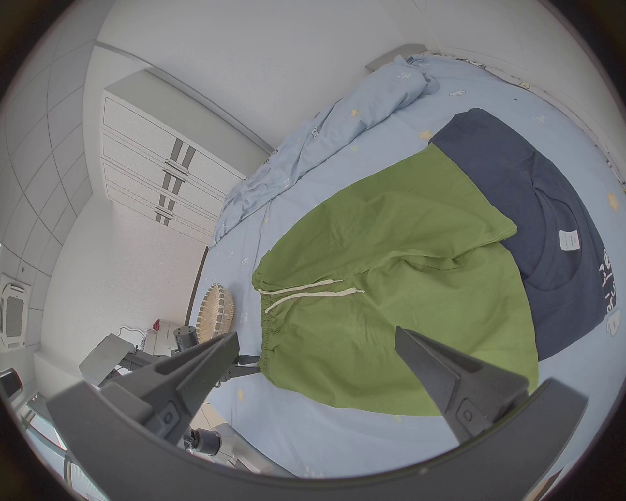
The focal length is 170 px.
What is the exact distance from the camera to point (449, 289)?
15.2 centimetres

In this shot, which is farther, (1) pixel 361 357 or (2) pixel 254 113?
(2) pixel 254 113

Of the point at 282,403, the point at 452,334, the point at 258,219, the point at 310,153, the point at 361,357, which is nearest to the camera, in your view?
the point at 452,334

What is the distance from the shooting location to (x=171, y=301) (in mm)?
2114

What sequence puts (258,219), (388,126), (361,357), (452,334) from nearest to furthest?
(452,334), (361,357), (388,126), (258,219)

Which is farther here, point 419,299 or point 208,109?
point 208,109

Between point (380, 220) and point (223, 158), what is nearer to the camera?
point (380, 220)

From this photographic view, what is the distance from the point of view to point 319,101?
1.131m

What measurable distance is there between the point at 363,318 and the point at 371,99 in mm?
637

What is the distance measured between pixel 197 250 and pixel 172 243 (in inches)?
15.49

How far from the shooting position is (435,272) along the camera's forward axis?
0.593 feet

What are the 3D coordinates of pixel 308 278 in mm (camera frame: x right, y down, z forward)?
(-7, 59, 360)

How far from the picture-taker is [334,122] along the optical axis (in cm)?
52.2

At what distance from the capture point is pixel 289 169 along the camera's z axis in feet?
2.136

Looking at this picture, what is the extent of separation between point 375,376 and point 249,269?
53.4 centimetres

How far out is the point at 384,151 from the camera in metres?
0.384

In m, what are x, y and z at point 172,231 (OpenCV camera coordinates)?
(-1.973, -0.269, 1.974)

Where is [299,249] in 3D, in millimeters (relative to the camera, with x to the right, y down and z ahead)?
(-26, -2, 349)

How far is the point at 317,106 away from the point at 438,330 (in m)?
1.674

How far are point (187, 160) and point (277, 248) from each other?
1.400 m

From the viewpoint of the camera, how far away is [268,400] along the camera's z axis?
0.315m

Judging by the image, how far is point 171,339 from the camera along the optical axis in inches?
84.57

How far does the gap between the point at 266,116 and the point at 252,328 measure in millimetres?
1669
